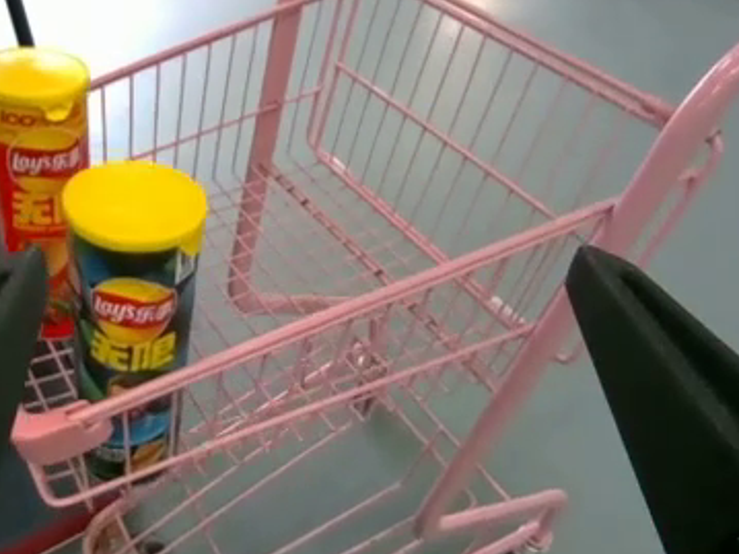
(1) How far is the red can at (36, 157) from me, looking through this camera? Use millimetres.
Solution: 391 millimetres
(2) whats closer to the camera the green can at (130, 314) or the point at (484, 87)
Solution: the green can at (130, 314)
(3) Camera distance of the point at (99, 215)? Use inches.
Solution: 11.2 inches
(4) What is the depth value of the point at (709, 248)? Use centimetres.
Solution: 169.9 centimetres
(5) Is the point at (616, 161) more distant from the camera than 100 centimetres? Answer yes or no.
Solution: yes
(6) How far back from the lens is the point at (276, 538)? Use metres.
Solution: 1.017 metres
